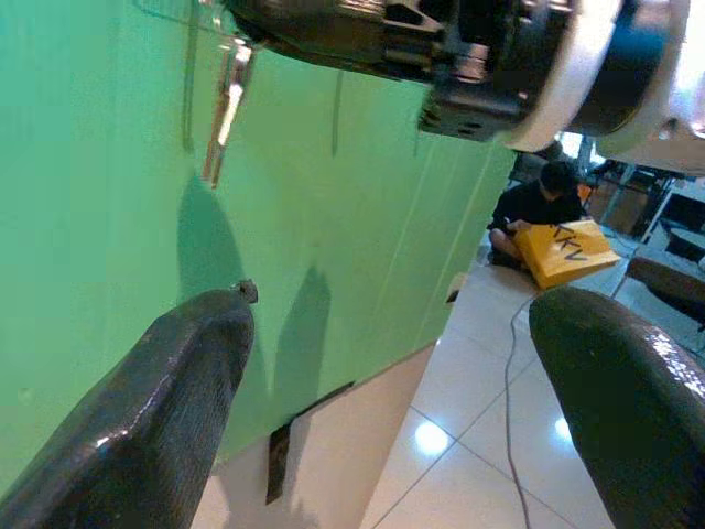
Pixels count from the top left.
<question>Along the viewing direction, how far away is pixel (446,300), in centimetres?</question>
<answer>I'd estimate 56.5 centimetres.</answer>
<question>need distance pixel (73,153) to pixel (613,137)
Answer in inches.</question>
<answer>About 7.4 inches.</answer>
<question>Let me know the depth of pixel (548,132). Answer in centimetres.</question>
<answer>Looks like 13.6 centimetres.</answer>
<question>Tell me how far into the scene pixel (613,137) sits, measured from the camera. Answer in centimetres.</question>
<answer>Looks like 14.8 centimetres.</answer>
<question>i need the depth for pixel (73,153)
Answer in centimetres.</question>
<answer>I'd say 16.1 centimetres.</answer>
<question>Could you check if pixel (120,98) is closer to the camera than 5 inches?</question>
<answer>nope</answer>
